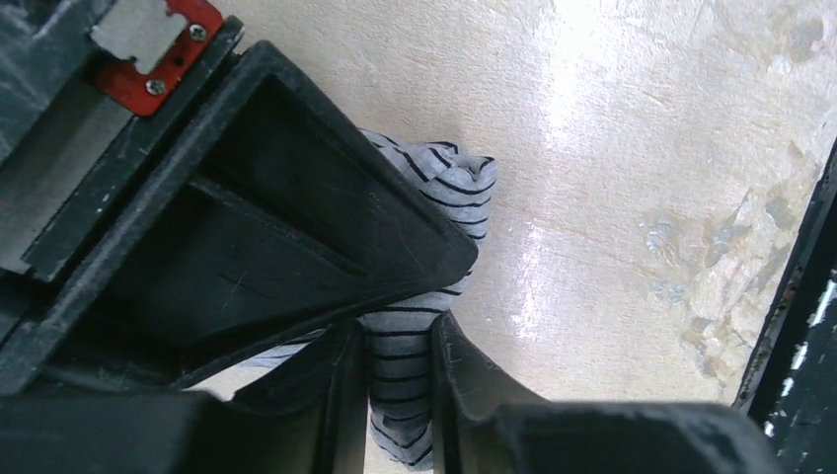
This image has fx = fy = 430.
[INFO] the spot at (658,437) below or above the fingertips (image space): below
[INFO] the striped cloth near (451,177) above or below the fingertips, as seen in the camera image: above
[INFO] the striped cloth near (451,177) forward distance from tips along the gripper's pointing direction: 0.8cm
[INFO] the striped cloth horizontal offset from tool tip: 1.5cm to the right
